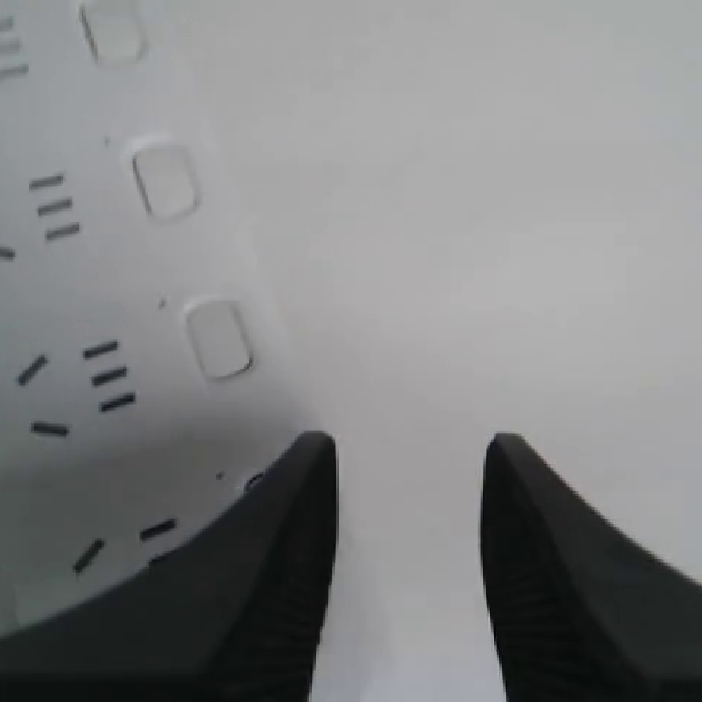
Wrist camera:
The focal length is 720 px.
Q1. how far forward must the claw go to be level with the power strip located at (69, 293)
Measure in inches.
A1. 2.2

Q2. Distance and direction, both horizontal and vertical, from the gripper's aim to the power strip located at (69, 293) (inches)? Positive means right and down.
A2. -3.0, -0.9

